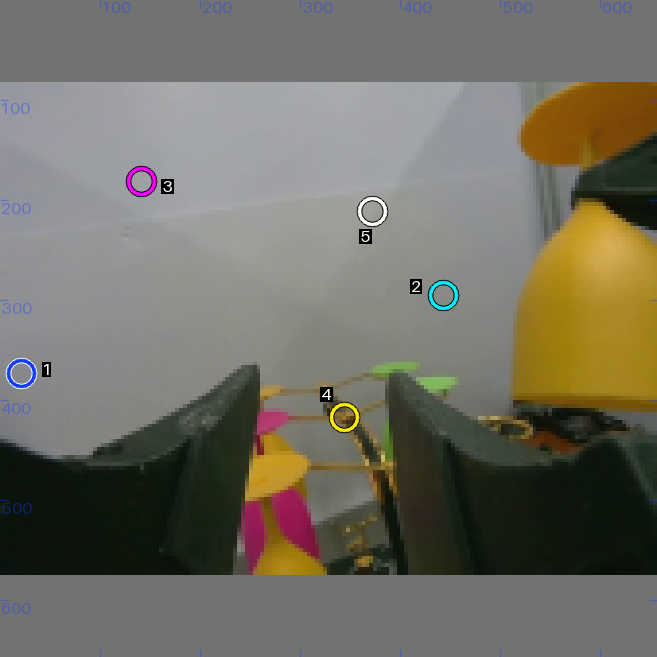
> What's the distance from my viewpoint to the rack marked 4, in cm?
43.9
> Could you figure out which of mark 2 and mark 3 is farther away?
mark 2
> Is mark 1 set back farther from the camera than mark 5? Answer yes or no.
No.
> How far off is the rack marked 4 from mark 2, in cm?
47.0
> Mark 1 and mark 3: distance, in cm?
34.5
